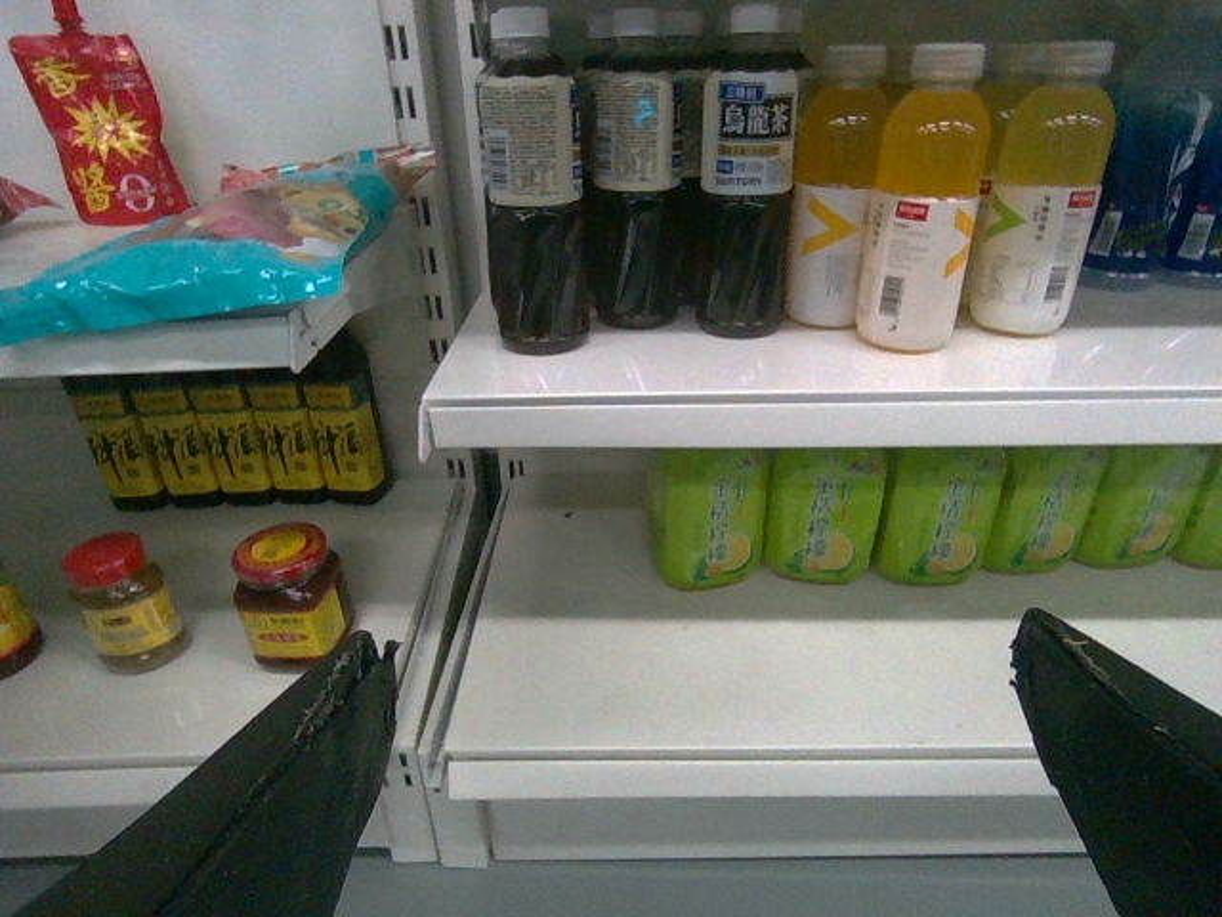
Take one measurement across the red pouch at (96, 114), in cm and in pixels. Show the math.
Real span ≈ 9.8 cm
Endpoints: (50, 134), (156, 90)
Span in the image = √((156 - 50)² + (134 - 90)²) = 115 px
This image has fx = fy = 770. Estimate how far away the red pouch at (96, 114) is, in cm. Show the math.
Distance = focal length · real span / span in the image = 770 · 9.8 / 115 = 65.6 cm
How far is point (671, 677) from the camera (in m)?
0.637
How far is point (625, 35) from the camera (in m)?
0.506
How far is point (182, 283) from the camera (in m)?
0.422
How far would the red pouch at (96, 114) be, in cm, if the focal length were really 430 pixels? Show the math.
Distance = focal length · real span / span in the image = 430 · 9.8 / 115 = 36.6 cm
